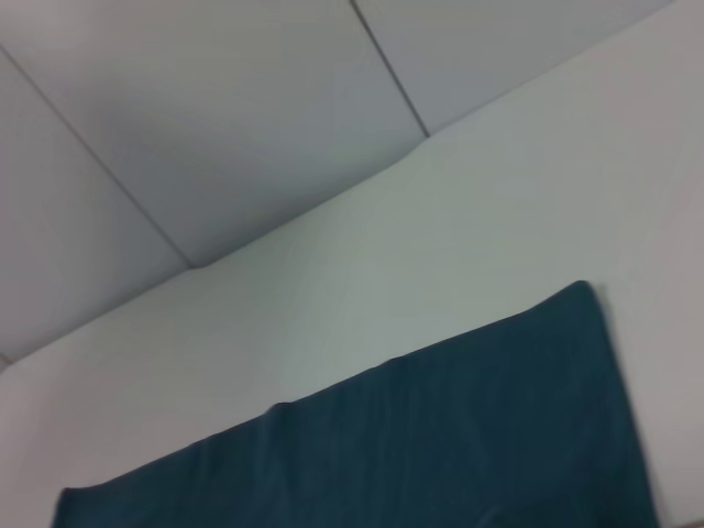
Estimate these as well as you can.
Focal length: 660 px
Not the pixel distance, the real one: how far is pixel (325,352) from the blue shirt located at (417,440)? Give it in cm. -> About 17.2 cm, straight-line.
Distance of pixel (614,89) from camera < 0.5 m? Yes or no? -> no
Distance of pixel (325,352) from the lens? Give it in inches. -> Approximately 24.1 in.
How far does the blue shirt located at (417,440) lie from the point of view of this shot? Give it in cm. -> Its depth is about 46.0 cm.
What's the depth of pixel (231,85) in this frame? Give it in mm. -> Approximately 821 mm.
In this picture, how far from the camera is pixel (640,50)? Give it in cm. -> Close to 70.6 cm.
